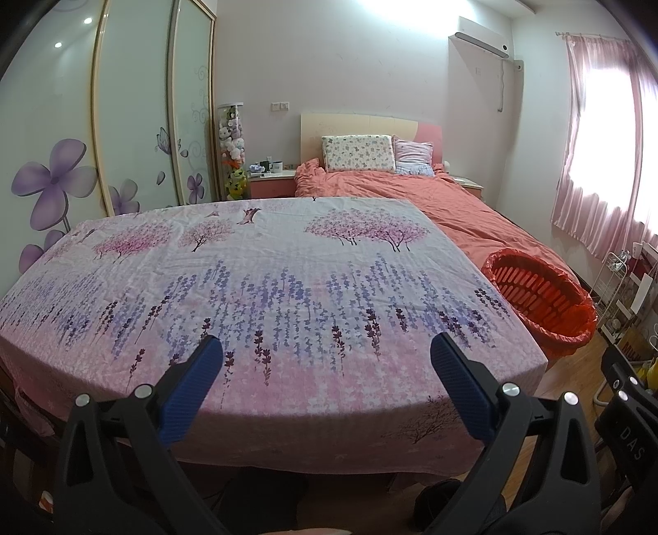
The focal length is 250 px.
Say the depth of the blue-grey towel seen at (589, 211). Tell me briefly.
I can't answer that: there isn't a blue-grey towel in the photo.

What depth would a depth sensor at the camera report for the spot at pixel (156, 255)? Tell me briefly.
The distance from the camera to the spot at pixel (156, 255) is 41 centimetres.

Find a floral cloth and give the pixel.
(267, 280)

